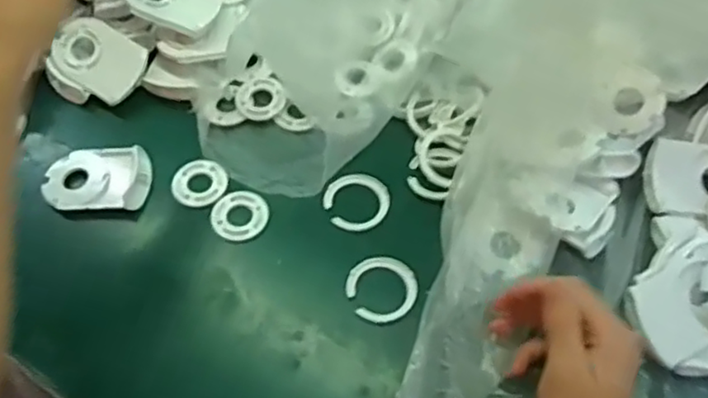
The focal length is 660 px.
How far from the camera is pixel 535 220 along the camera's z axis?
49.6cm

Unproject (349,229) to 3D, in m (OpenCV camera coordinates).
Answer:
(-0.004, 0.024, 0.529)

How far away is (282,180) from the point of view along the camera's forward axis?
21.82 inches

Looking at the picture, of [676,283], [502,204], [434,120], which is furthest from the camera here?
[434,120]

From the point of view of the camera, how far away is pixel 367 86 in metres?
0.589

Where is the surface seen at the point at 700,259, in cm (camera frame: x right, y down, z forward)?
(24.4, 4.3, 46.5)

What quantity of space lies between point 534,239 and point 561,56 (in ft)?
0.514

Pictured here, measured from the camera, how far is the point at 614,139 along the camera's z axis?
532mm

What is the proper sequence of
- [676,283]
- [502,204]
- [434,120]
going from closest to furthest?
[676,283]
[502,204]
[434,120]

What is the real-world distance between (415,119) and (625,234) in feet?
0.641

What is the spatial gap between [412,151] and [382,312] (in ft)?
0.489

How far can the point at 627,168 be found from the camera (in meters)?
0.527

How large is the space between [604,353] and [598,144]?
0.633ft

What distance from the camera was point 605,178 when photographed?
52.8 centimetres

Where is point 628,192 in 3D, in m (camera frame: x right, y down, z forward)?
(0.223, -0.005, 0.535)

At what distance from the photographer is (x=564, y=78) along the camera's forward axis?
0.535m

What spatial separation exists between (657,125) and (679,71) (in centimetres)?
6.0

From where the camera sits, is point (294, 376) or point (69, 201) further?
point (69, 201)

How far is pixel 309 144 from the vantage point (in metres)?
0.576

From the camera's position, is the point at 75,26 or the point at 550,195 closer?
the point at 550,195

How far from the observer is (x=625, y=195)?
0.534 m

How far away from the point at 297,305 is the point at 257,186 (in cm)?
11.5
